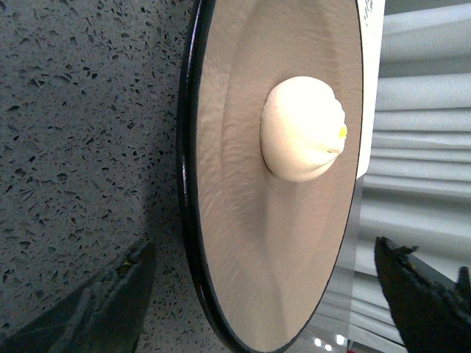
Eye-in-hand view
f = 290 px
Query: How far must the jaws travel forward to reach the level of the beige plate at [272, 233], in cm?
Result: 6.7 centimeters
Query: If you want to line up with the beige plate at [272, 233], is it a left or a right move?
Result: Right
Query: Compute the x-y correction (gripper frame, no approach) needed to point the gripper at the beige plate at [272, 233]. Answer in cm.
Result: 1.5 centimeters to the right, 5.2 centimeters down
